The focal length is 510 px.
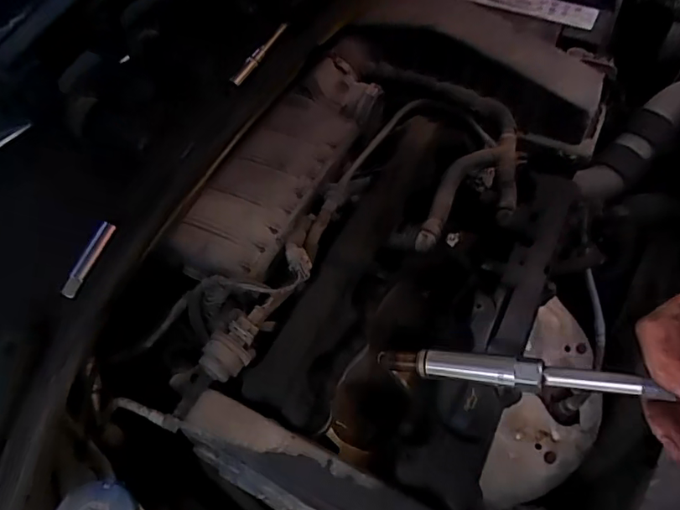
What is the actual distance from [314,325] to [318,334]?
17mm

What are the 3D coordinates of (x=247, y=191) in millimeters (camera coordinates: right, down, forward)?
(-93, -63, 510)

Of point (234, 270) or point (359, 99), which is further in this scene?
point (359, 99)

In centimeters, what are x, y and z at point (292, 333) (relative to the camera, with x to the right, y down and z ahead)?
(-4.3, 7.1, 45.3)

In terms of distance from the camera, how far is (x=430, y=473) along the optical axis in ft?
1.326

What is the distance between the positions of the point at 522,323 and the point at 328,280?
18.8 centimetres

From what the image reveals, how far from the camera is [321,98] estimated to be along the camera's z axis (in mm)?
573

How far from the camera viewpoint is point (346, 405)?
55.3 cm

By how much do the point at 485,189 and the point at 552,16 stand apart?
12.19 inches

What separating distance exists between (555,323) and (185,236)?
1.455 feet

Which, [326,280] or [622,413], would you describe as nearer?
[326,280]

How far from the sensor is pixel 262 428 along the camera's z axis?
1.349 ft

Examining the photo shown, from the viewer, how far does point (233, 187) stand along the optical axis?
1.673ft

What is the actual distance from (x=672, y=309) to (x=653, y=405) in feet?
0.169

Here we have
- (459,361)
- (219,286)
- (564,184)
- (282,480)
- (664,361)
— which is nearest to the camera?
(664,361)

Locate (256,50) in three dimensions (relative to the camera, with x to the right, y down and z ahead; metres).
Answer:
(-0.078, -0.188, 0.471)

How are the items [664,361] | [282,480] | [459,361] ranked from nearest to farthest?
[664,361], [459,361], [282,480]

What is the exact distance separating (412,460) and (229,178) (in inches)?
12.58

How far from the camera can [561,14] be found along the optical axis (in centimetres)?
74.2

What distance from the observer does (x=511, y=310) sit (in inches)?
19.04

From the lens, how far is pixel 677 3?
86.5 centimetres

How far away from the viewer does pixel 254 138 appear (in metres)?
0.547
